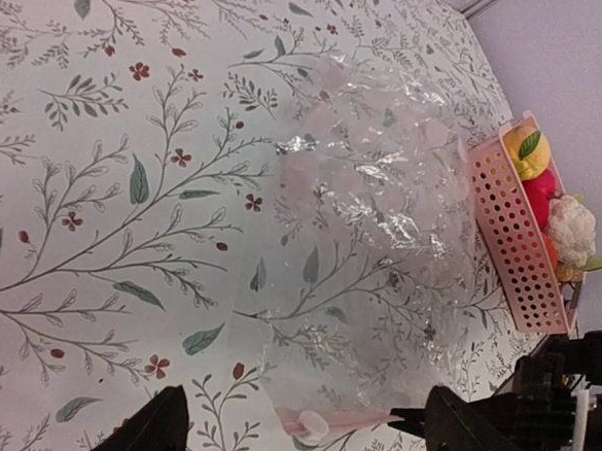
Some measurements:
**Which lies at the greater depth: the spot at pixel (510,342) or the spot at pixel (552,122)?**
the spot at pixel (552,122)

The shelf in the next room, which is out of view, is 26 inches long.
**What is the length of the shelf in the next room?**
26 inches

**Is the spot at pixel (452,129) more in the foreground than the spot at pixel (457,346)?**
no

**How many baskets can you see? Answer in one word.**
One

**Between the spot at pixel (190,408) and the spot at pixel (514,55), what's closest to the camera?**
the spot at pixel (190,408)

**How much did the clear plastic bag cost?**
I can't tell what the plastic bag cost from the photo.

**Is the spot at pixel (119,387) more remote from the camera than the tabletop at (103,110)?**
no

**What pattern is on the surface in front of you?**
It has a pattern of branching stems with leaves and small reddish flowers.

